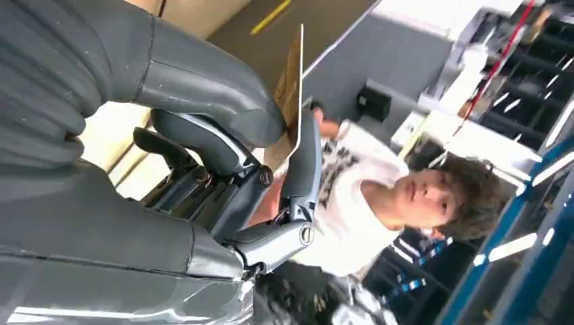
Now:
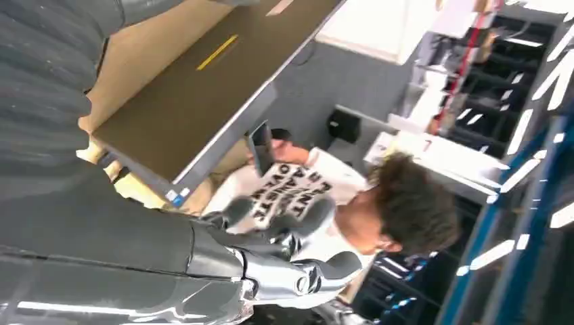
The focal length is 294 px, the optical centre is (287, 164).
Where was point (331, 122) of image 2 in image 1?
[360, 98]
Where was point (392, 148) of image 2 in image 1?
[421, 130]
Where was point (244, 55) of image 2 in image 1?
[303, 18]
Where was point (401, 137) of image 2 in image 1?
[432, 119]
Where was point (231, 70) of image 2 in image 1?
[291, 33]
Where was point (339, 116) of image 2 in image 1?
[369, 92]
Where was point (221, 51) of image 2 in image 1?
[278, 14]
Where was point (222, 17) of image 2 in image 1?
out of view
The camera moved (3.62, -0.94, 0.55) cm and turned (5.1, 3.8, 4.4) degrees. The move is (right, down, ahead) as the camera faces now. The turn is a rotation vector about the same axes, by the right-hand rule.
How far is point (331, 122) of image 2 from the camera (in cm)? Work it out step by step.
In image 1: (360, 98)
Lens distortion: small
Without the rotation = (360, 98) rotated by (-5.1, -3.8, -4.4) degrees = (334, 121)
Parallax in x = 334 - 331 = 3 px, too small to triangulate
Estimated depth: about 295.9 cm
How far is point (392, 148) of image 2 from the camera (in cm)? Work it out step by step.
In image 1: (421, 130)
Lens distortion: small
Without the rotation = (421, 130) rotated by (-5.1, -3.8, -4.4) degrees = (395, 148)
Parallax in x = 395 - 392 = 3 px, too small to triangulate
Estimated depth: about 270.6 cm
